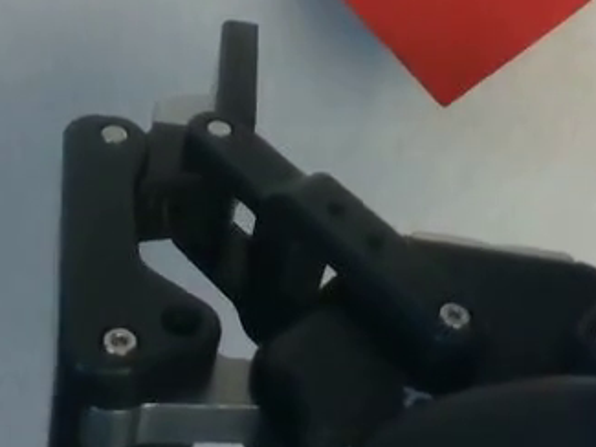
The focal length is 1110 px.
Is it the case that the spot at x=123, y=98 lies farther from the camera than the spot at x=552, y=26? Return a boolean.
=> True
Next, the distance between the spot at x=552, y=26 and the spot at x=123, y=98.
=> That's roughly 13.9 centimeters.
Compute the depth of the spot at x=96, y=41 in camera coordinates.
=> It's about 34.4 centimeters away.
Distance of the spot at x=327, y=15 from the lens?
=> It's 34.2 centimeters away.
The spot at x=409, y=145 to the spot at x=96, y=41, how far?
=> Looks like 10.7 centimeters.
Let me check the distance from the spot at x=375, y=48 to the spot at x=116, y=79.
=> Straight line: 8.2 centimeters.
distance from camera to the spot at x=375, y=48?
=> It's about 34.9 centimeters away.
